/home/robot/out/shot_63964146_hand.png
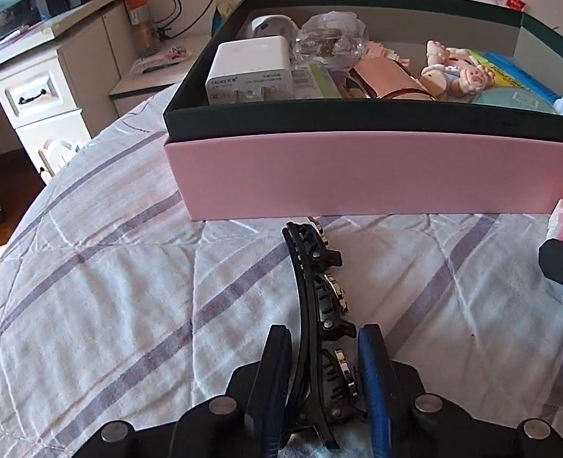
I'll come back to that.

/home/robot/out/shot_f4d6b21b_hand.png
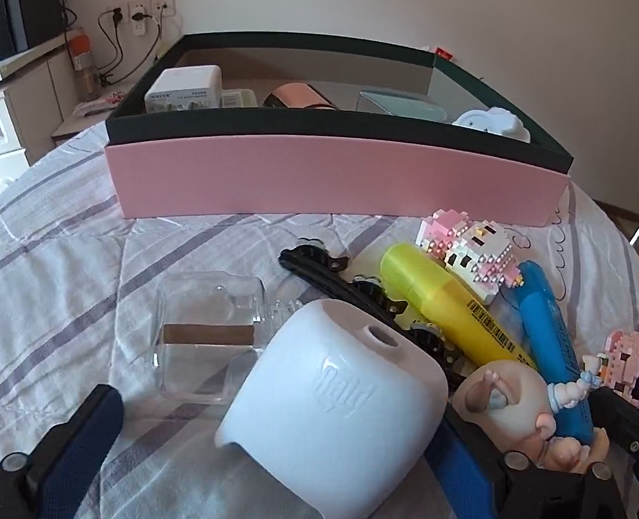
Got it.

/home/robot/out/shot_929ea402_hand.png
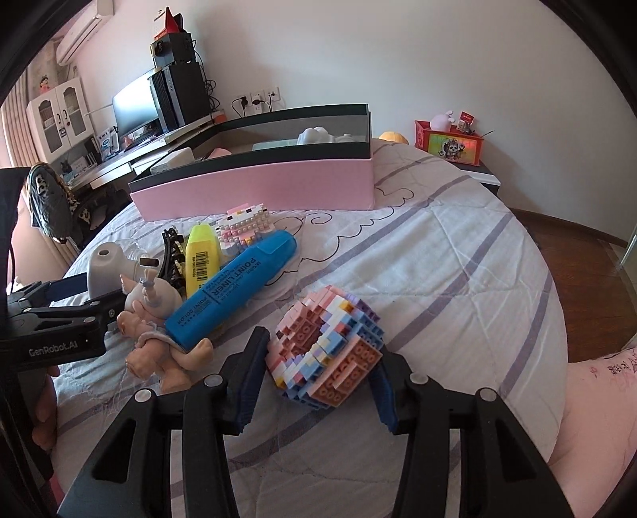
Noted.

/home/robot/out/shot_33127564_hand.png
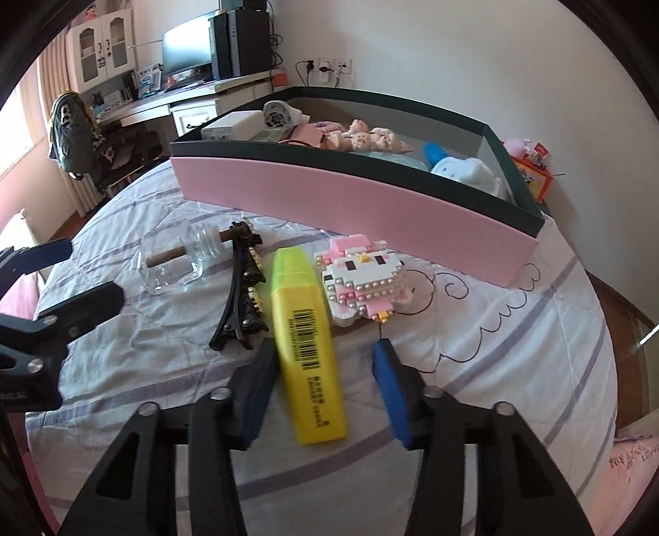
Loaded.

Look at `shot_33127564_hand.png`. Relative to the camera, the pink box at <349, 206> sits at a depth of 15.0 cm.
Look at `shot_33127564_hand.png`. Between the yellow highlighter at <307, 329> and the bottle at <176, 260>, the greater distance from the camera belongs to the bottle.
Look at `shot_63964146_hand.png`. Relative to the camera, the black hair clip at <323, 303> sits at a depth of 12.7 cm.
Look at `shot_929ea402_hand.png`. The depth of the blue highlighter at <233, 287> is 13.1 cm.
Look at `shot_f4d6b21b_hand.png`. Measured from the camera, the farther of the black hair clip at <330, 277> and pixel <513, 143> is pixel <513, 143>.
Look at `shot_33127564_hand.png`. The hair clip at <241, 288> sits 13.1 cm from the camera.
